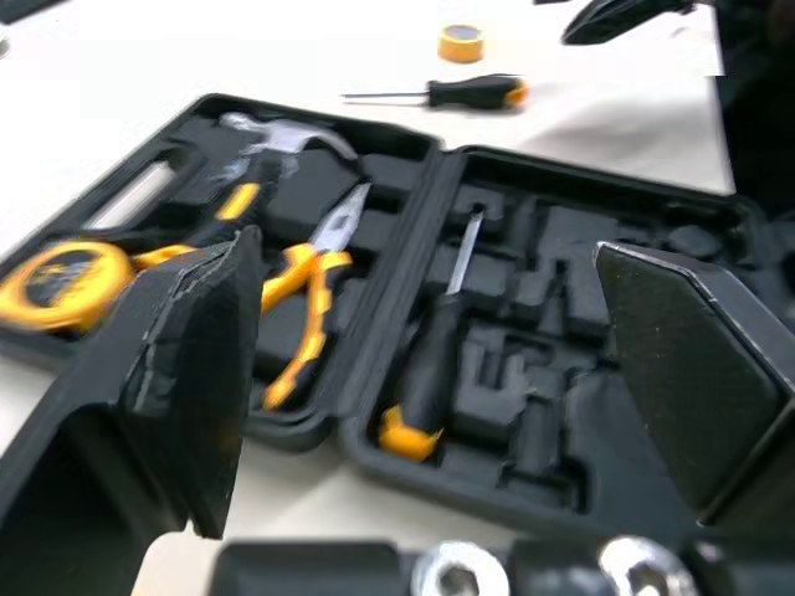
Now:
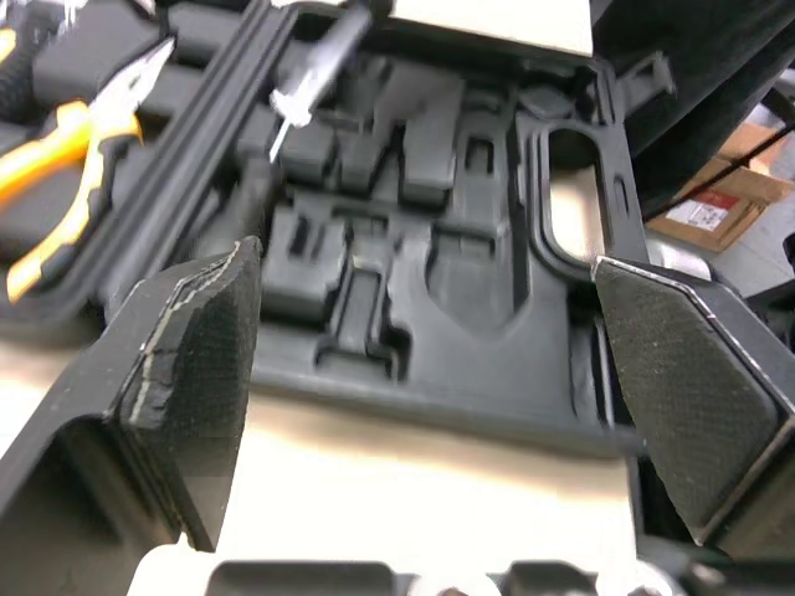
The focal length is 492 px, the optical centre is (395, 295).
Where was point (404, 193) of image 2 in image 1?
[570, 326]
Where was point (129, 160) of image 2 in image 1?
[349, 293]
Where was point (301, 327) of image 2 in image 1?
[486, 449]
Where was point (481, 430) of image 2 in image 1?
hidden
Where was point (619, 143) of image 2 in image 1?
[774, 286]
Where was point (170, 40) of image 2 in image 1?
[367, 184]
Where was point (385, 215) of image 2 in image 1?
[552, 345]
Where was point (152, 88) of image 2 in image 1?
[357, 227]
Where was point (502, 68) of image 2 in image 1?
[649, 207]
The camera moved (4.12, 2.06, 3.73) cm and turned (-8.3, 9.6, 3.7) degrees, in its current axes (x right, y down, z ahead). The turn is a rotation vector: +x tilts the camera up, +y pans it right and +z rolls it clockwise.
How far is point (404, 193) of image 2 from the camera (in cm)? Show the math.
In image 1: (570, 326)
Lens distortion: small
With the camera's turn undone = (570, 326) rotated by (8.3, -9.6, -3.7) degrees = (481, 246)
Parallax in x = 481 - 404 = 77 px
Pixels from centre = 481 - 395 = 86 px
Depth = (focal length * move right - pixels from centre * move ahead) / parallax = (492 * 4.12 - 86 * 3.73) / 77 = (2027.04 - 320.78) / 77 = 1706.26 / 77 = 22.2 cm
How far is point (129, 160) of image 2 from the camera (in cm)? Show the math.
In image 1: (349, 293)
Lens distortion: small
With the camera's turn undone = (349, 293) rotated by (8.3, -9.6, -3.7) degrees = (260, 226)
Parallax in x = 260 - 129 = 131 px
Pixels from centre = 260 - 395 = -135 px
Depth = (focal length * move right - pixels from centre * move ahead) / parallax = (492 * 4.12 - (-135) * 3.73) / 131 = (2027.04 - (-503.55)) / 131 = 2530.59 / 131 = 19.3 cm
